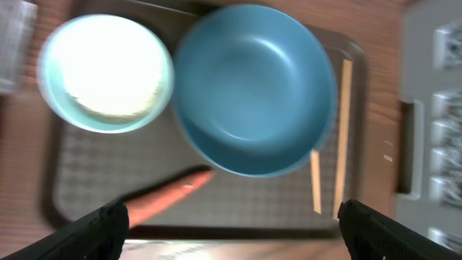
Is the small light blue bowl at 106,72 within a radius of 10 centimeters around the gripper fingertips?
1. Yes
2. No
2

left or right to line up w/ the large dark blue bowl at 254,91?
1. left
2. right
2

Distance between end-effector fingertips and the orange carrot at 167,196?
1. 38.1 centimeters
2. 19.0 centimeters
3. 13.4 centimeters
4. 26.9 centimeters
2

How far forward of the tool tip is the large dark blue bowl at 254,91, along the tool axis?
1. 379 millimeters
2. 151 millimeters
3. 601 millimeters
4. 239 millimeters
4

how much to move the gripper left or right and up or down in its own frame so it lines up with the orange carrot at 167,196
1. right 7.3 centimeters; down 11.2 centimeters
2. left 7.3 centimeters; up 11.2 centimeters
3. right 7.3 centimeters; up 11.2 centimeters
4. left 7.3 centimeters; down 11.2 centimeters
4

